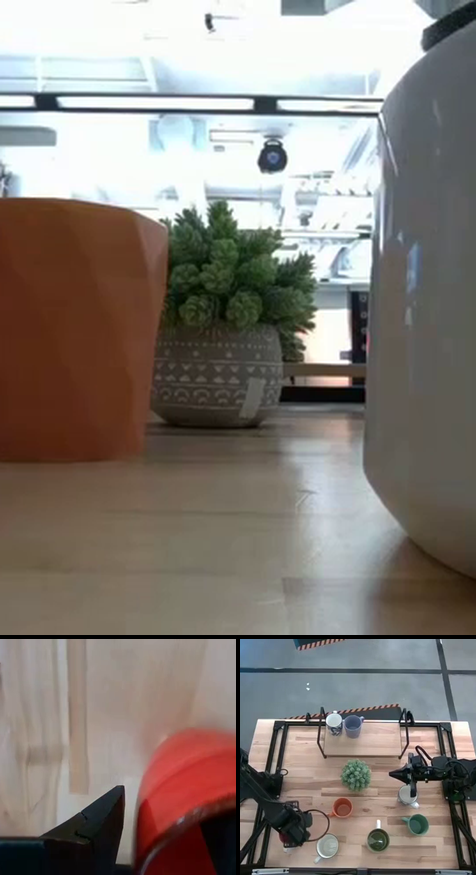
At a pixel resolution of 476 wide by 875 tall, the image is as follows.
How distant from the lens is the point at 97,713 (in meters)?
0.15

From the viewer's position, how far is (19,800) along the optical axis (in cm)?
19.3

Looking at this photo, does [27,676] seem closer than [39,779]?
Yes

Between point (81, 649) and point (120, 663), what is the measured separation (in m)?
0.03

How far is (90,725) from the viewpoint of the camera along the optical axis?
0.522ft

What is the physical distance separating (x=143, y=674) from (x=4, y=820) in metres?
0.18

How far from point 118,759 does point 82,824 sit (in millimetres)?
103

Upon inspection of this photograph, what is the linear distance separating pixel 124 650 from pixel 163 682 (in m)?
0.03

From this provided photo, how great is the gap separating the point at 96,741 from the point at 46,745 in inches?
1.52

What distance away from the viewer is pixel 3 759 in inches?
6.99

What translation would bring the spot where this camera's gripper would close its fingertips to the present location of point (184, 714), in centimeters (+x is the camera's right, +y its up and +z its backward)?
(2.4, 5.0, -4.1)

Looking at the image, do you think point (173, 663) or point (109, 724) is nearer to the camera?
point (173, 663)

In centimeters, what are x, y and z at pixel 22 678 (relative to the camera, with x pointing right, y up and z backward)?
(-6.3, 5.3, -15.0)

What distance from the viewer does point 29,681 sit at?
151 mm

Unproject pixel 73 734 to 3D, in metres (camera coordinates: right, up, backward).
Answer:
(-0.033, 0.017, -0.163)

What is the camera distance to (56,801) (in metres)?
0.19

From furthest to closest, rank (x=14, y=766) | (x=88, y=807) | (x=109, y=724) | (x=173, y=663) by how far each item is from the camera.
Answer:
(x=14, y=766), (x=109, y=724), (x=173, y=663), (x=88, y=807)

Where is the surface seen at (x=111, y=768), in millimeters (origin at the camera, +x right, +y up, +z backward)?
(-5, -9, -172)

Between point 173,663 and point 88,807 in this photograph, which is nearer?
point 88,807

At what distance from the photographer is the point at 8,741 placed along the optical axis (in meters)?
0.17

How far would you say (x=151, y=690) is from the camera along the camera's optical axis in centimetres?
14.4

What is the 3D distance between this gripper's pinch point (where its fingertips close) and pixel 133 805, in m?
0.08

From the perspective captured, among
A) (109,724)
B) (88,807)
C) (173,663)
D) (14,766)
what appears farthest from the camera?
(14,766)

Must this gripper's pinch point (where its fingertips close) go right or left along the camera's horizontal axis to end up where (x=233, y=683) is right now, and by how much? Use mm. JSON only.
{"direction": "right", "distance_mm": 55}

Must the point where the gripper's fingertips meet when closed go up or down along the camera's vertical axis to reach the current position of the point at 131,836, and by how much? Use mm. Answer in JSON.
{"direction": "down", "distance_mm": 55}

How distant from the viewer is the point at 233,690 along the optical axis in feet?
0.45

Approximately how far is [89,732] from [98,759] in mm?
23
